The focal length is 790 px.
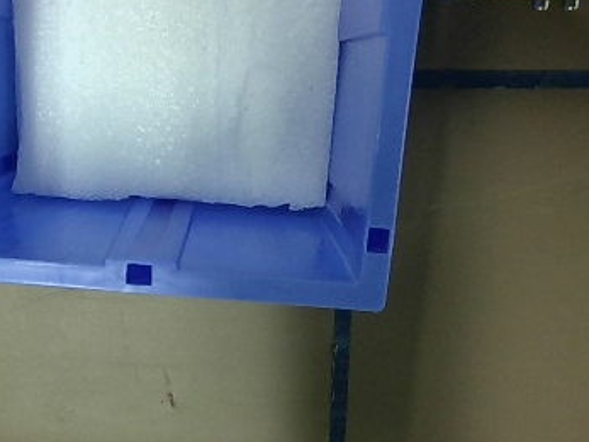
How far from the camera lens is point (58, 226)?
359 millimetres

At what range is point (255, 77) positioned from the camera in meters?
0.398

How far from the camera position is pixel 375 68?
32.5 cm

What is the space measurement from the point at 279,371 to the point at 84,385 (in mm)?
118

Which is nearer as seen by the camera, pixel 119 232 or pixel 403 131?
pixel 403 131

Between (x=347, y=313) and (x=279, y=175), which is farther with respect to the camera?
(x=347, y=313)

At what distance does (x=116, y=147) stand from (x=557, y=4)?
0.788 ft

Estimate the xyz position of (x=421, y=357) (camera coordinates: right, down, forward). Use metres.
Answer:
(0.075, 0.082, 0.480)

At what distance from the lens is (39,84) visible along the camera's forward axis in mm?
388

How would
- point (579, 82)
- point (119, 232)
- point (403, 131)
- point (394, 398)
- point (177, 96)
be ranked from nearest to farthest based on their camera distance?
point (403, 131)
point (119, 232)
point (177, 96)
point (579, 82)
point (394, 398)

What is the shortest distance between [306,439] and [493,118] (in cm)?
21.9

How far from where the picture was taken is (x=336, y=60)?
1.311 feet

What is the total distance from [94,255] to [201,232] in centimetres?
6.4

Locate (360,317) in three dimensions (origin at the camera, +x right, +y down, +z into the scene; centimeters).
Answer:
(3.9, 5.7, 47.2)

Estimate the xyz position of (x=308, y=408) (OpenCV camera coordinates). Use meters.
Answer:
(0.008, 0.114, 0.481)

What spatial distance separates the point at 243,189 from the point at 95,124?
0.272 ft

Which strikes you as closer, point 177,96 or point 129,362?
point 177,96

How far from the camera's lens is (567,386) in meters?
0.493

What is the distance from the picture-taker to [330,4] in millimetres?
392

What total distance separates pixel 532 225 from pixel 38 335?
0.968ft

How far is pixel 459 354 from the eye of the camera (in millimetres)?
482

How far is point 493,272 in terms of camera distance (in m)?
0.473

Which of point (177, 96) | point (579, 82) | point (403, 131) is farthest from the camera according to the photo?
point (579, 82)
